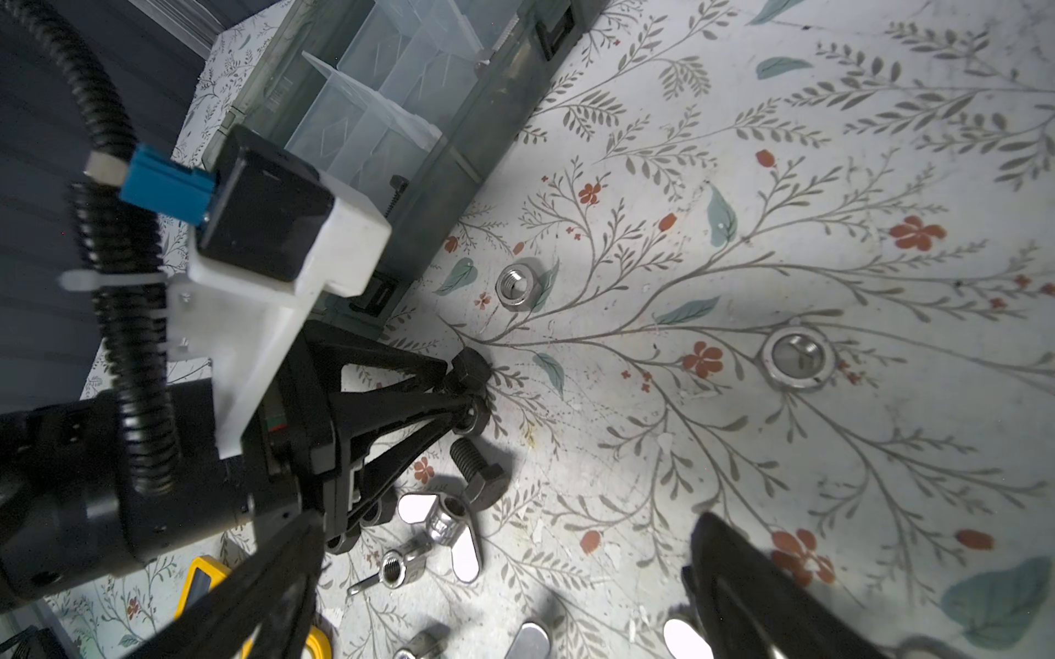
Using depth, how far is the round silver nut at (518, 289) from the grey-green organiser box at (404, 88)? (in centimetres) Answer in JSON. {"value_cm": 15.1}
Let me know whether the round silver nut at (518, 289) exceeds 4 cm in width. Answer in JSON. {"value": false}
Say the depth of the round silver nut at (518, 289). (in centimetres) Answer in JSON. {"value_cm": 22.1}
